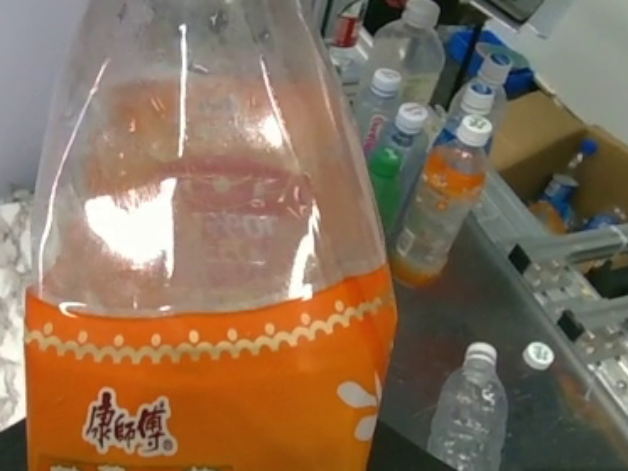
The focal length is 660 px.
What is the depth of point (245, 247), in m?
0.075
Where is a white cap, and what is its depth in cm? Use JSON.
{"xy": [419, 12], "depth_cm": 78.7}
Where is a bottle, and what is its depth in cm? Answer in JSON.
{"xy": [468, 429], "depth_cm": 64.7}
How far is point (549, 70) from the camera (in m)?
2.539
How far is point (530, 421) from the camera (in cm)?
70.0
